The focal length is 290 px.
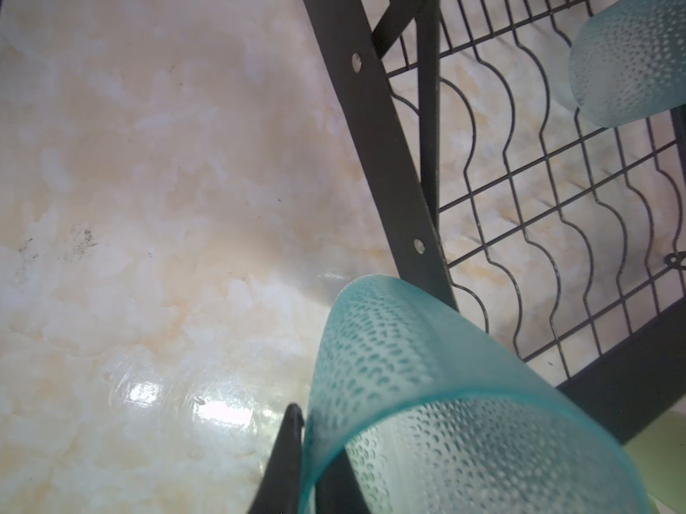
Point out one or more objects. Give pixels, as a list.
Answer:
- frosted blue-grey tumbler (418, 401)

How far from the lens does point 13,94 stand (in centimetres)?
14.1

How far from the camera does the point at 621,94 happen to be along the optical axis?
0.724 feet

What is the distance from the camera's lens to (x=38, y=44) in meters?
0.144

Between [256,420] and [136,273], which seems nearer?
[136,273]

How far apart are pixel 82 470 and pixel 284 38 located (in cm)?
29.4

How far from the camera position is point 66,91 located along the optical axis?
150mm

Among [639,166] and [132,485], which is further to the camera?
[639,166]

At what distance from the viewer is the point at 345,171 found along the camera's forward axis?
0.209 meters

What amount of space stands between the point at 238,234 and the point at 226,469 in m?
0.154

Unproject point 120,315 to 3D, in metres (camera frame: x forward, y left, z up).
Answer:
(0.165, 0.141, -0.035)

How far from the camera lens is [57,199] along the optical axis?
151 millimetres

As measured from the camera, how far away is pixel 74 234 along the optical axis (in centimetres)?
15.5

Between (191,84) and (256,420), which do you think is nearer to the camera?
(191,84)

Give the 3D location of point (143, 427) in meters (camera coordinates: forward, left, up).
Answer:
(0.173, 0.131, -0.105)

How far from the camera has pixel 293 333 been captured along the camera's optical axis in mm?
203

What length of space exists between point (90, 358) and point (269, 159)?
16.5 centimetres
